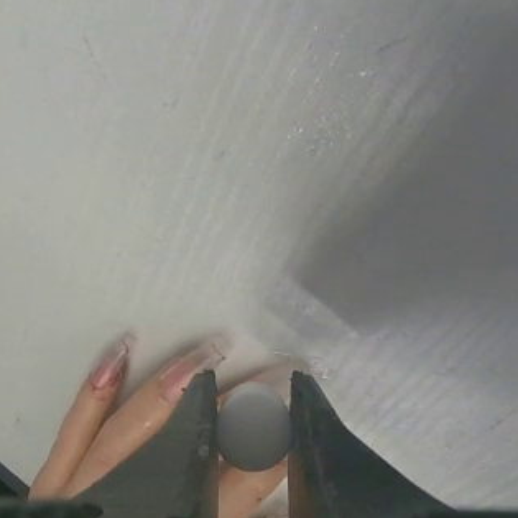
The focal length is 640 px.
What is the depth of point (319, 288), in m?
0.153
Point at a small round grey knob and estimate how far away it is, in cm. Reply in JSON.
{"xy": [252, 416], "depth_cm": 12.6}
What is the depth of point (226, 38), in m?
0.131
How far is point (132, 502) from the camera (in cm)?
7.7
